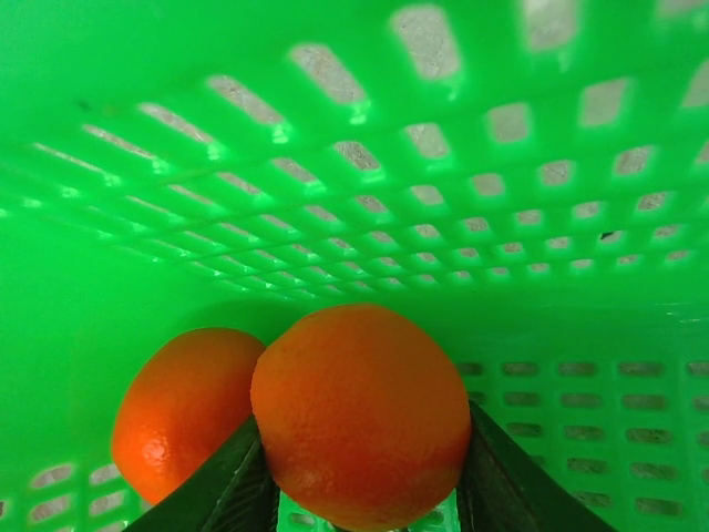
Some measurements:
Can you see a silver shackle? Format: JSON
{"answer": false}
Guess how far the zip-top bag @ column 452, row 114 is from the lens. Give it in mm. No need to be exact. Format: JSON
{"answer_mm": null}
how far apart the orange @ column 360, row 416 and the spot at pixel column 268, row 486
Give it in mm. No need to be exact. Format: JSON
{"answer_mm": 19}
